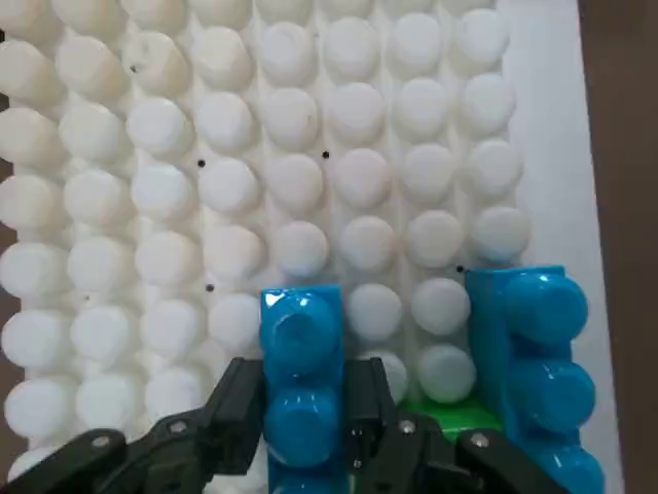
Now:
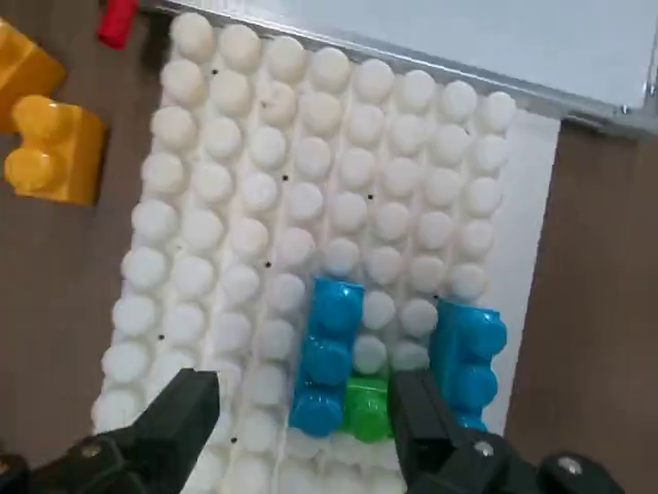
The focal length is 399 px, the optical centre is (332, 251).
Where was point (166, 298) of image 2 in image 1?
[84, 373]
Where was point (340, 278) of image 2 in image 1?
[310, 280]
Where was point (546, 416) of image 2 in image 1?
out of view
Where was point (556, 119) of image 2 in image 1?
out of view
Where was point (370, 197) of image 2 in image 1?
[326, 154]
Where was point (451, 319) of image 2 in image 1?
[490, 296]
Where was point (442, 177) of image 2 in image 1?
[417, 93]
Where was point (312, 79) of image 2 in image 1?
[197, 15]
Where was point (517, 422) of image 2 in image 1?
[635, 416]
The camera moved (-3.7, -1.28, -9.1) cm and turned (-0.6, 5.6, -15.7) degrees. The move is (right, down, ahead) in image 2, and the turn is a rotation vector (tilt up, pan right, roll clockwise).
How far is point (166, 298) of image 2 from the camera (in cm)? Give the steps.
Match in image 1: (84, 373)
Lens distortion: small
With the camera's turn undone = (84, 373) rotated by (0.6, -5.6, 15.7) degrees = (2, 295)
Disparity in x = 2 - 166 = -164 px
Pixels from centre = 2 - 332 = -330 px
Depth = (focal length * move right - pixels from centre * move ahead) / disparity = (399 * (-3.7) - (-330) * (-9.1)) / (-164) = (-1476.3 - 3003) / (-164) = -4479.3 / (-164) = 27.3 cm
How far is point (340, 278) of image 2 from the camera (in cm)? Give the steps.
Match in image 1: (310, 280)
Lens distortion: small
With the camera's turn undone = (310, 280) rotated by (0.6, -5.6, 15.7) degrees = (264, 264)
Disparity in x = 264 - 340 = -76 px
Pixels from centre = 264 - 332 = -68 px
Depth = (focal length * move right - pixels from centre * move ahead) / disparity = (399 * (-3.7) - (-68) * (-9.1)) / (-76) = (-1476.3 - 618.8) / (-76) = -2095.1 / (-76) = 27.6 cm
